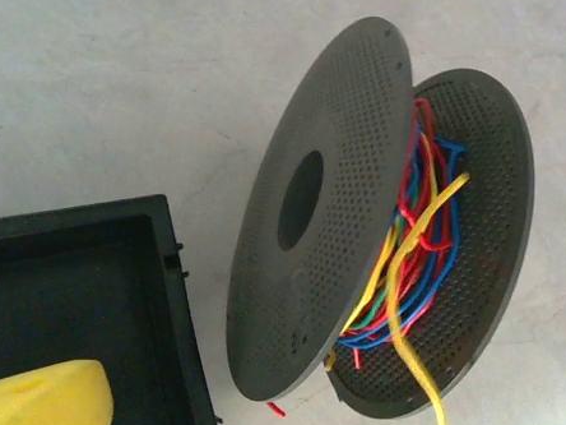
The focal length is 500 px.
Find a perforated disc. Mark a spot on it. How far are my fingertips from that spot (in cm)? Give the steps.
Where the fingertips would meet: pixel (356, 385), depth ≈ 9.3 cm
Perforated disc: pixel (324, 190), depth ≈ 22.7 cm
Ahead = object depth - fingertip depth = 22.7 - 9.3 = 13.4 cm
Right of the fingertips ≈ -1.3 cm
Down from the fingertips ≈ -3.7 cm
Distance = sqrt(ahead^2 + right^2 + down^2) = sqrt(13.4^2 + (-1.3)^2 + (-3.7)^2) = 14.0 cm
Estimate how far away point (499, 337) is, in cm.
43.8
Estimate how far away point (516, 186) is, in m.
0.214
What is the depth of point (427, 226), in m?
0.224
